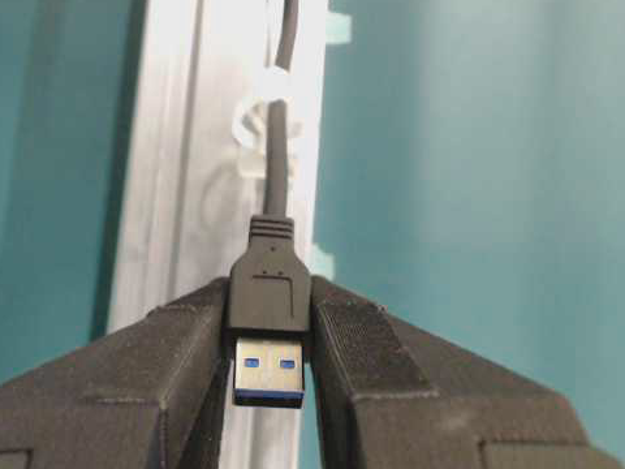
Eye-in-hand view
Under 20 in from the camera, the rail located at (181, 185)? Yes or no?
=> Yes.
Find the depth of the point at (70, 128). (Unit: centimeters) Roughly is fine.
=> About 29 cm.
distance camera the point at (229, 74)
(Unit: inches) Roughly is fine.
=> About 11 in.
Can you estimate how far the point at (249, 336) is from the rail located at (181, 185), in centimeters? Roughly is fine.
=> About 13 cm.
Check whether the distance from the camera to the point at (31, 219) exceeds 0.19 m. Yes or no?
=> Yes.
